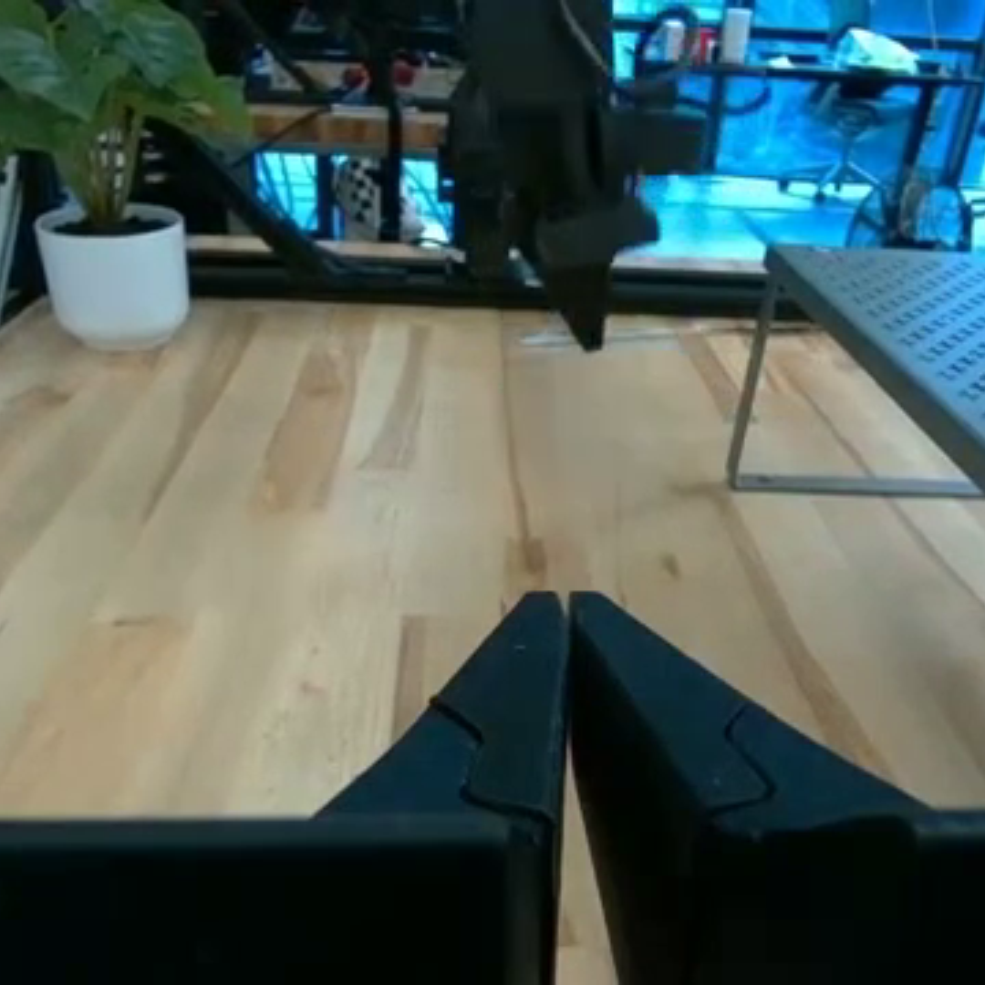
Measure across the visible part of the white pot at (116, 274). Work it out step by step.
Actual span ≈ 8.9 cm
Edges: (47, 280), (186, 274)
Apparent span = sqrt((186 - 47)^2 + (280 - 274)^2) = 139 px
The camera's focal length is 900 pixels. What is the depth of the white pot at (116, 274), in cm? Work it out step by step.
Distance from the camera = focal length * actual span / apparent span = 900 * 8.9 / 139 = 57.6 cm
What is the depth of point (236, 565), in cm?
41.5
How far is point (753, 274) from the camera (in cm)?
80.0
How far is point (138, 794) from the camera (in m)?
0.30
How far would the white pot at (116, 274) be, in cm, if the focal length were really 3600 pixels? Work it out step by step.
Distance from the camera = focal length * actual span / apparent span = 3600 * 8.9 / 139 = 230.5 cm
